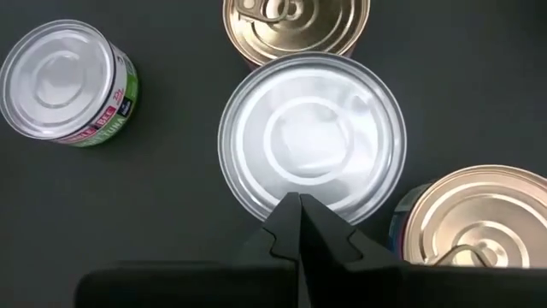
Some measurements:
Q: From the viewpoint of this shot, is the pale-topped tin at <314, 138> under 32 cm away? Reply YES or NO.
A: YES
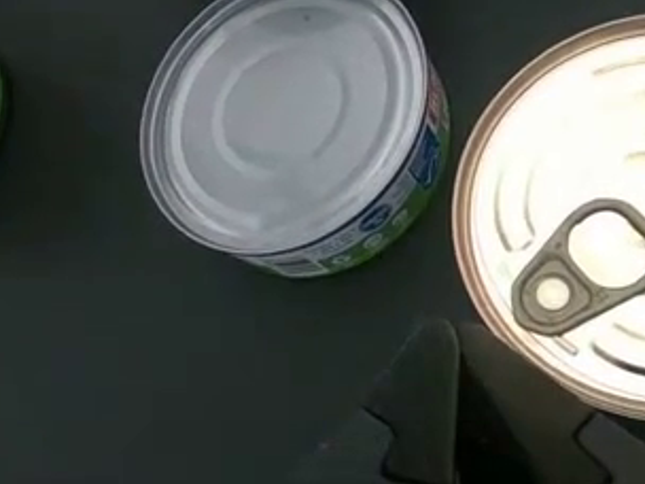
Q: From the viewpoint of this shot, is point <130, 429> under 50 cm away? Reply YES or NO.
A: YES
